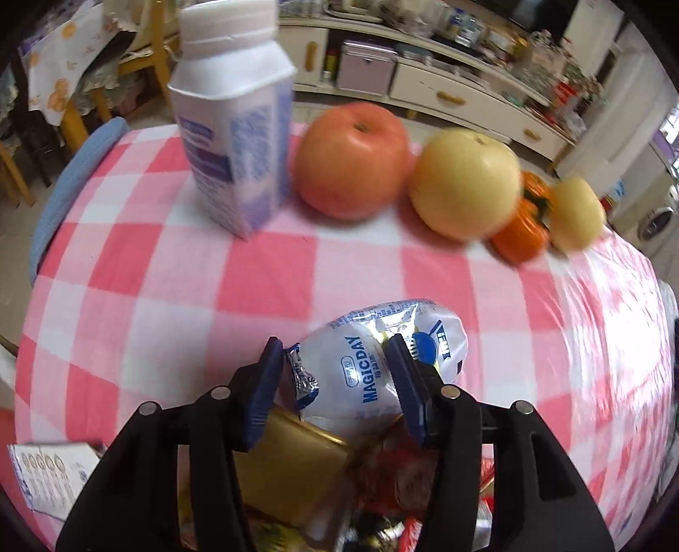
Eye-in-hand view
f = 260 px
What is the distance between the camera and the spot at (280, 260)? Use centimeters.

Maybe 15.4 cm.

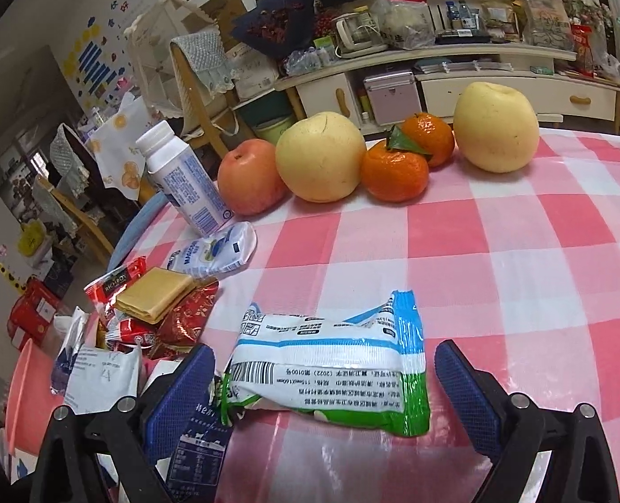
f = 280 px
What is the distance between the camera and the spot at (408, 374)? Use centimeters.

Maybe 10.7 cm.

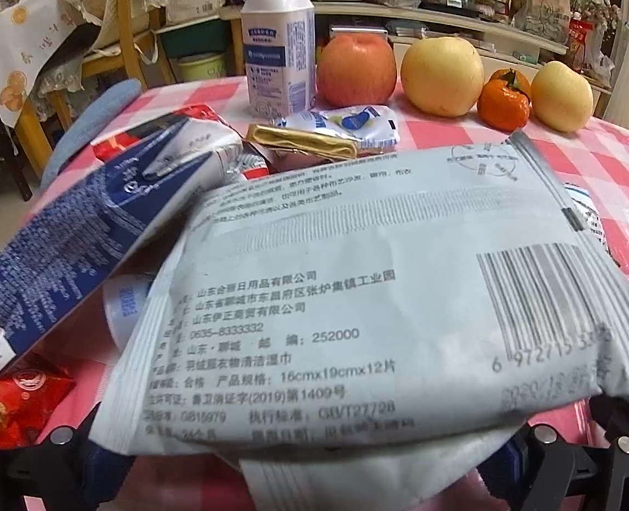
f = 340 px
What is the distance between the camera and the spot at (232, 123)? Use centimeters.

Maybe 27.4 cm.

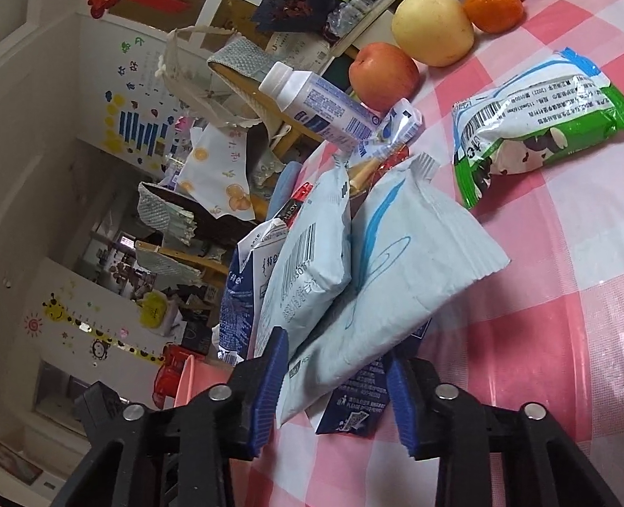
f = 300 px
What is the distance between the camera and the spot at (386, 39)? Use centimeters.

Maybe 101.3 cm.

